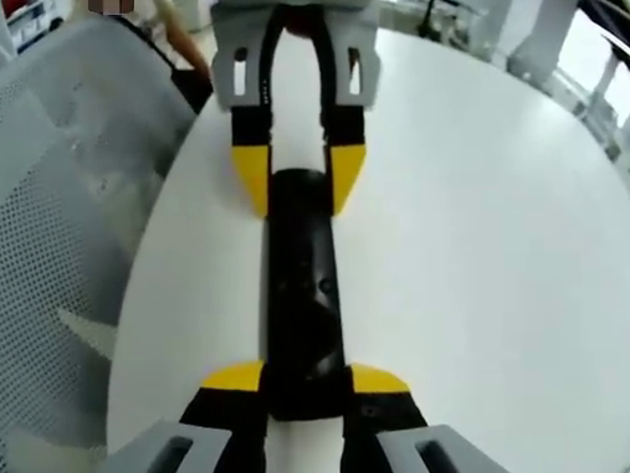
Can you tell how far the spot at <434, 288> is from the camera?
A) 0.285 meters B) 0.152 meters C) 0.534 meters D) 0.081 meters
B
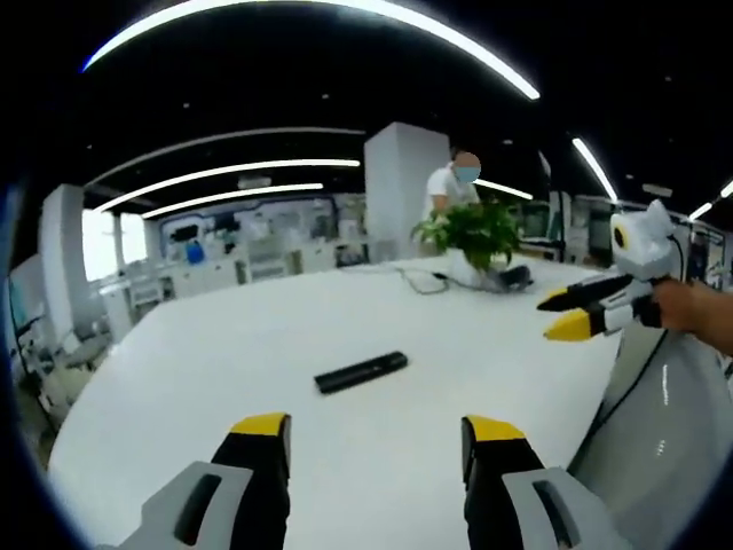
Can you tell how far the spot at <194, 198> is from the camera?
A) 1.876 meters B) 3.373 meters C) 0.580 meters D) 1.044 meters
B
